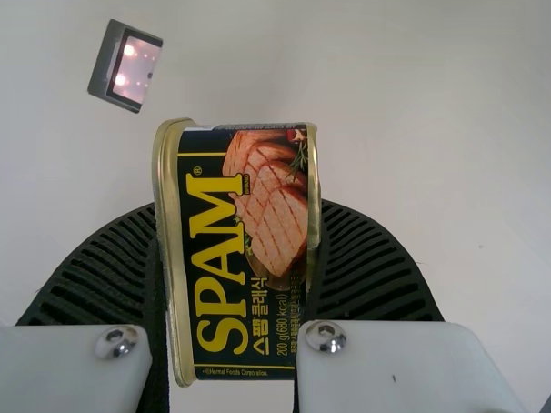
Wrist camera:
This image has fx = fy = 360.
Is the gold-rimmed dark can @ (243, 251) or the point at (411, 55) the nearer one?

gold-rimmed dark can @ (243, 251)

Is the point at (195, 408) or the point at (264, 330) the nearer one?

point at (264, 330)

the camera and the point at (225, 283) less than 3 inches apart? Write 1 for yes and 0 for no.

0

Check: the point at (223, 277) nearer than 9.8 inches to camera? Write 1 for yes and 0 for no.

1

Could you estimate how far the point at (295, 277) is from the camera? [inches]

4.2

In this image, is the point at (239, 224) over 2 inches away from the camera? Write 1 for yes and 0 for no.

1

